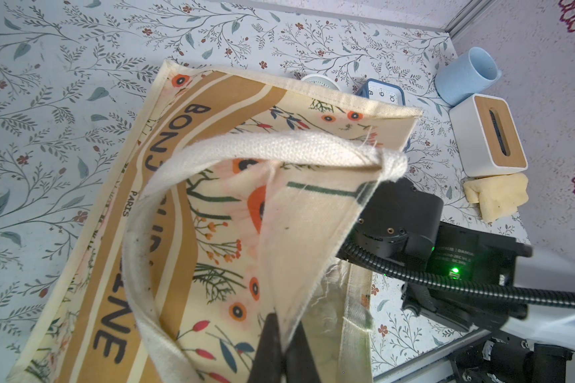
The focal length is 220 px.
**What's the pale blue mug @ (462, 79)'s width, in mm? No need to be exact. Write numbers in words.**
ninety-one millimetres

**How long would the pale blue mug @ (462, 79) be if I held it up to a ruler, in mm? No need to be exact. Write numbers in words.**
one hundred fifty-two millimetres

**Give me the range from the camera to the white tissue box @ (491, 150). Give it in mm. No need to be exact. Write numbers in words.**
five hundred two millimetres

